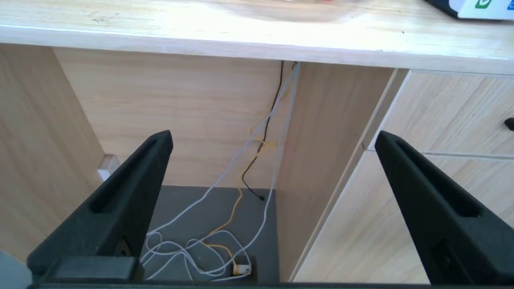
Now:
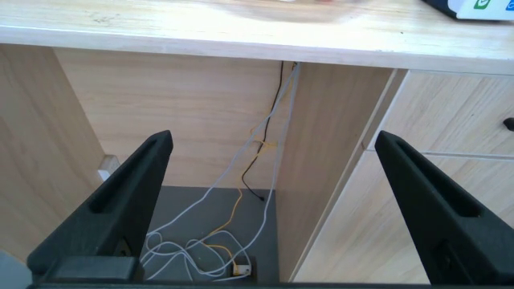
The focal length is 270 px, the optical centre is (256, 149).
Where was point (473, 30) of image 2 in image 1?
[474, 30]
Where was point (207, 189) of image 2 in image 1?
[207, 188]
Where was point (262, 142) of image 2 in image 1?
[262, 142]
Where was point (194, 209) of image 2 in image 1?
[194, 209]
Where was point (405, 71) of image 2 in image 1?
[407, 70]
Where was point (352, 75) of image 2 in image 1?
[352, 75]
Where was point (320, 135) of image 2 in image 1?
[320, 135]
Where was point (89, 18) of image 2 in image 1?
[89, 17]
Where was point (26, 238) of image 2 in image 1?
[25, 237]
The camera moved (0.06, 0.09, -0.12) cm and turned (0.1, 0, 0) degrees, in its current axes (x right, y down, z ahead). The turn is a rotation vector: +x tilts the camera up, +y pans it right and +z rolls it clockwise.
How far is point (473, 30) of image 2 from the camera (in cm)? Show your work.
Same point in image 1: (474, 30)
Lens distortion: small
With the camera's turn undone = (474, 30) rotated by (-0.1, 0, 0) degrees = (474, 31)
Shift in x = 474 − 473 = 1 px, too small to triangulate
Depth by eye ≈ 33.4 cm
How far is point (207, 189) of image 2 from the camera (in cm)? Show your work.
Same point in image 1: (207, 188)
Lens distortion: small
With the camera's turn undone = (207, 188) rotated by (-0.1, 0, 0) degrees = (207, 188)
Shift in y = 188 − 189 = -1 px, too small to triangulate
Depth by eye ≈ 131.5 cm
